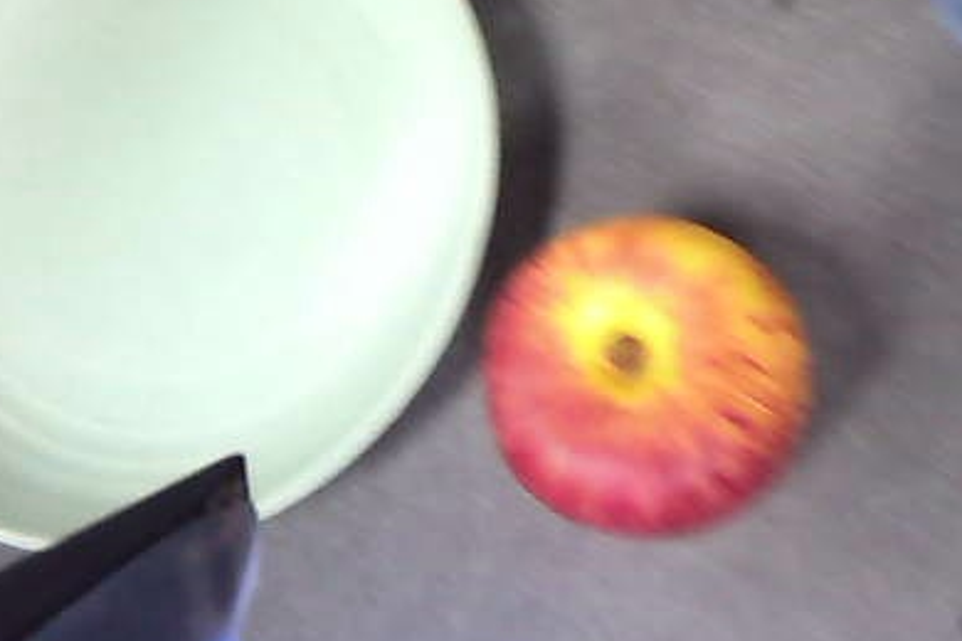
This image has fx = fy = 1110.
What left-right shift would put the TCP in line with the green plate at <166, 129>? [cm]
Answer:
left by 13.2
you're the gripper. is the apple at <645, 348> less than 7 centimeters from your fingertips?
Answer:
No.
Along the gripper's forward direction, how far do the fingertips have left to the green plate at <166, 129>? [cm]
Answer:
19.6
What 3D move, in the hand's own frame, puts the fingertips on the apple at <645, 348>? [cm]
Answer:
right by 0.3, then down by 2.6, then forward by 9.5
